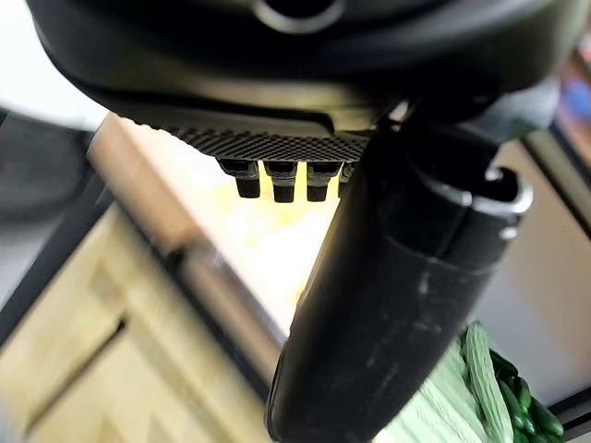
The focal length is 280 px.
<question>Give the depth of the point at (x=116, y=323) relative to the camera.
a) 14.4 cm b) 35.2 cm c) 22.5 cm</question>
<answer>b</answer>
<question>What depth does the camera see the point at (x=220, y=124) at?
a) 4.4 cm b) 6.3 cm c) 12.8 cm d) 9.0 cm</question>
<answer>b</answer>
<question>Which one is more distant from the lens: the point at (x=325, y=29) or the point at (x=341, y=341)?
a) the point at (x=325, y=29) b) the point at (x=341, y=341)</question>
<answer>b</answer>
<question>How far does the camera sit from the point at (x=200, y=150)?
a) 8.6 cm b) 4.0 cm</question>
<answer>a</answer>
